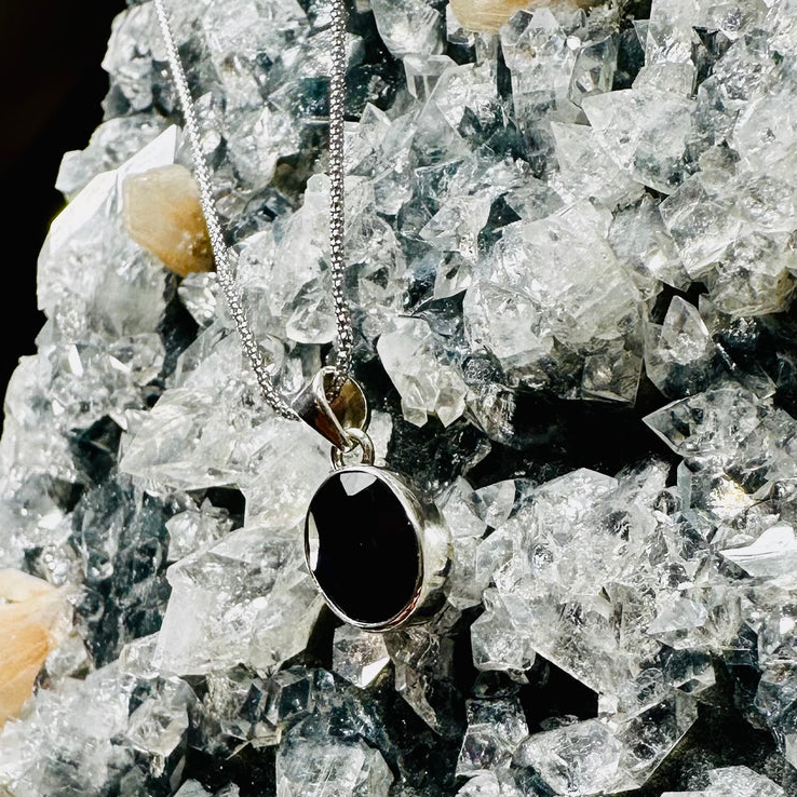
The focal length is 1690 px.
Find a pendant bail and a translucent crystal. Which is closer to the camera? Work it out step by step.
Pendant bail: at (333, 410), depth ~ 13.6 cm
Translucent crystal: at (105, 258), depth ~ 15.8 cm
Comparison: 13.6 < 15.8
Closer: pendant bail
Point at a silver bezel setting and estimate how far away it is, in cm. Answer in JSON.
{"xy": [423, 539], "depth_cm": 12.6}
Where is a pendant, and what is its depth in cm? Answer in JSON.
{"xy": [368, 523], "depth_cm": 12.8}
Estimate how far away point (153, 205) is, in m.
0.155
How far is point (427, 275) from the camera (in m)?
0.137
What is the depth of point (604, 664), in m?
0.122
